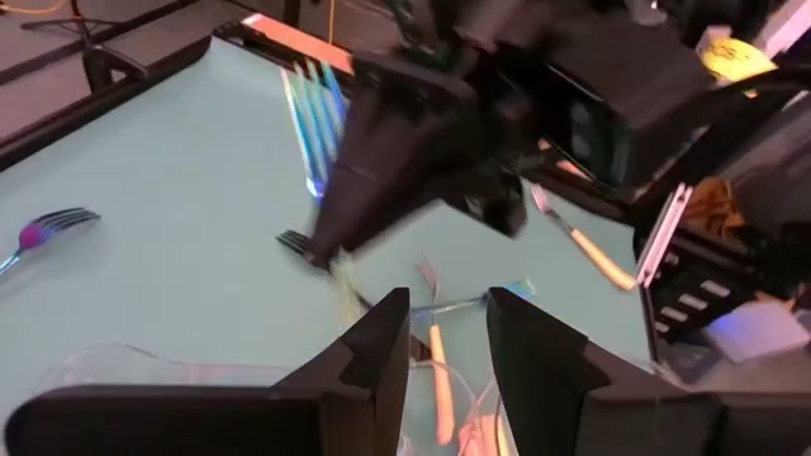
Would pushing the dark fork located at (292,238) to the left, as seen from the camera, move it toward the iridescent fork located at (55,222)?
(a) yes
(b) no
a
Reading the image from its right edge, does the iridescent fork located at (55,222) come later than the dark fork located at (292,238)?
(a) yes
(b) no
a
